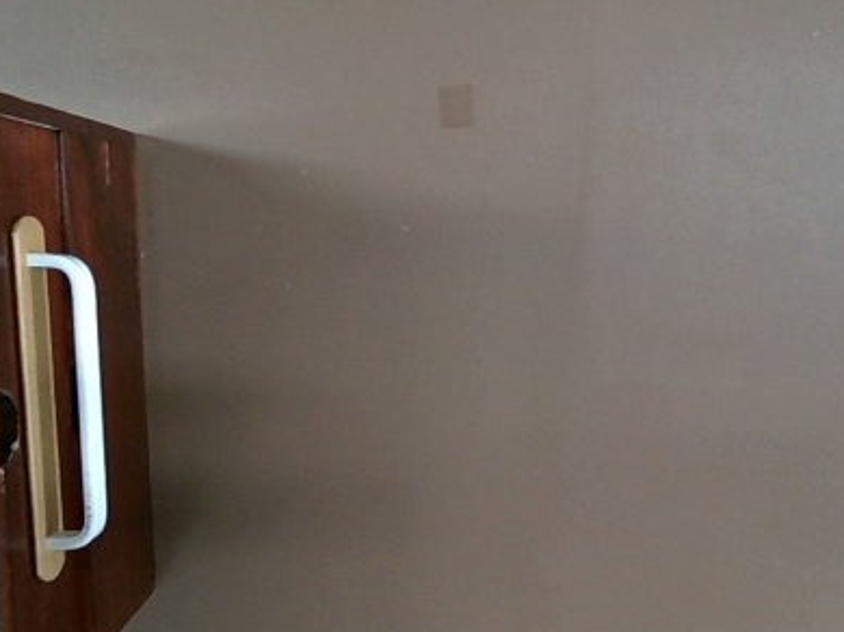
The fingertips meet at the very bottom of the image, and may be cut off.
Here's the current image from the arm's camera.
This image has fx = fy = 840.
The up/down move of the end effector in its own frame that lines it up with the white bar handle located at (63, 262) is 5.3 cm up.
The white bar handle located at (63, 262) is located 37.6 cm from the end effector's fingertips.
